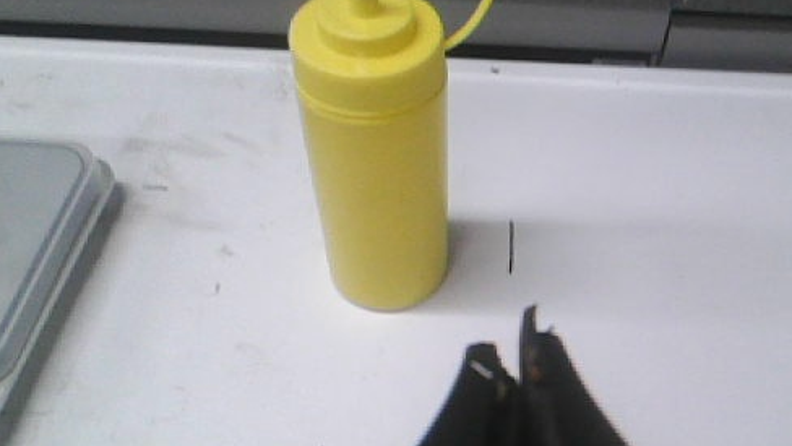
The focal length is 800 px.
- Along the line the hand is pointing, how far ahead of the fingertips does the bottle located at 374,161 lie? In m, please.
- 0.208 meters
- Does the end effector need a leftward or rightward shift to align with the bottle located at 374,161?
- left
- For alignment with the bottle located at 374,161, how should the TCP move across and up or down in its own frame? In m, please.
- left by 0.056 meters / down by 0.034 meters
